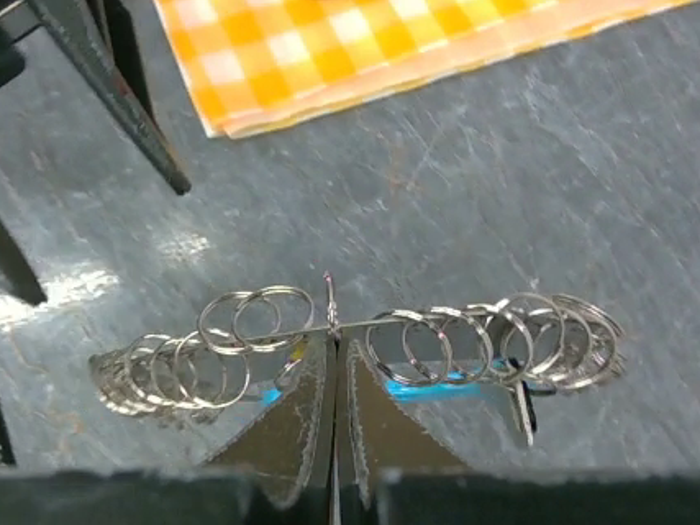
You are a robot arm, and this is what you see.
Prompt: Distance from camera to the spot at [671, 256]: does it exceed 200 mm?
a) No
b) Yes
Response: b

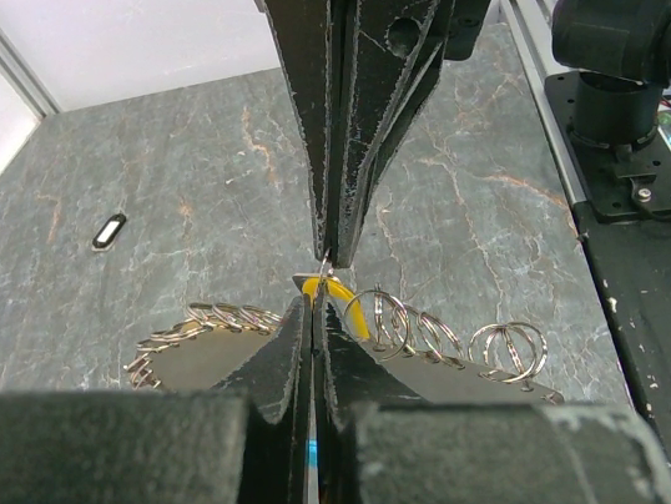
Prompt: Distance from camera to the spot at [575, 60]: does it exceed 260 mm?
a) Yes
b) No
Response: a

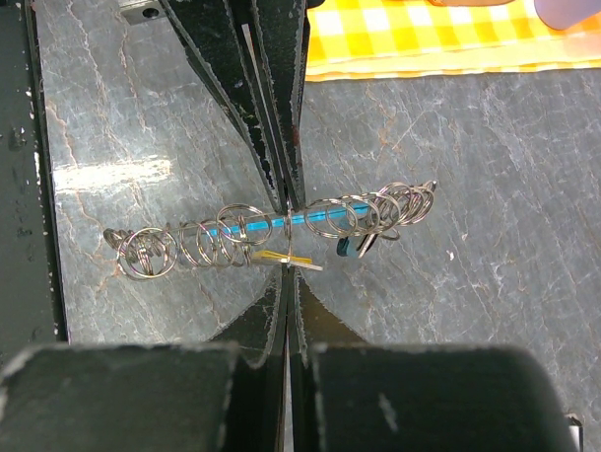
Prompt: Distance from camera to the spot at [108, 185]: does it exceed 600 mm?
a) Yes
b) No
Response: b

